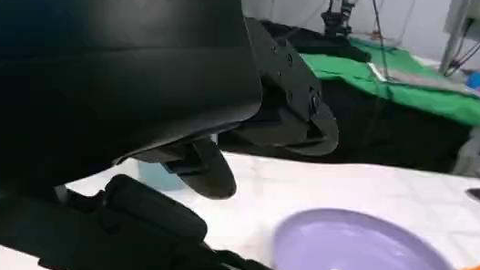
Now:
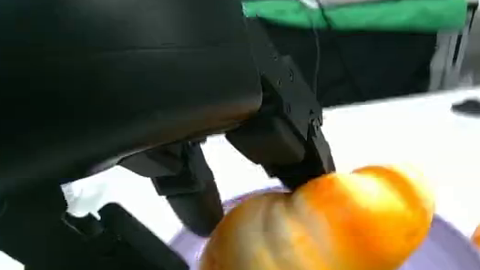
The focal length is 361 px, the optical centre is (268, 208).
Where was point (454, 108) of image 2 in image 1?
[469, 191]
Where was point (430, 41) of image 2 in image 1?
[464, 132]
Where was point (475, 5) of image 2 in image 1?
out of view
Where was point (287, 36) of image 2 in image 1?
[355, 96]
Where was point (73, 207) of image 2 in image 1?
hidden
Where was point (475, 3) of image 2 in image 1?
out of view
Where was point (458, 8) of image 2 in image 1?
out of view
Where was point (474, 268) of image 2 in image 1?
out of view
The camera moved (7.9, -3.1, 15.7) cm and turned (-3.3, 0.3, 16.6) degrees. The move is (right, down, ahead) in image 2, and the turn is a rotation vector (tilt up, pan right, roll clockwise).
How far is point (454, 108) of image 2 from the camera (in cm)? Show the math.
Same point in image 1: (469, 191)
Lens distortion: small
With the camera's turn undone = (469, 191) rotated by (3.3, -0.3, -16.6) degrees = (452, 114)
Disparity in y = 114 - 108 = 6 px, too small to triangulate
Depth ≈ 48.8 cm
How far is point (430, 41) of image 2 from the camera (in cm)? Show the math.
Same point in image 1: (464, 132)
Lens distortion: small
With the camera's turn undone = (464, 132) rotated by (3.3, -0.3, -16.6) degrees = (432, 57)
Disparity in y = 57 - 41 = 16 px
Pixels from centre = 57 - 208 = -151 px
Depth = (focal length * move down - pixels from centre * move ahead) / disparity = (361 * (-3.1) - (-151) * 15.7) / 16 = (-1119.1 - (-2370.7)) / 16 = 1251.6 / 16 = 78.2 cm
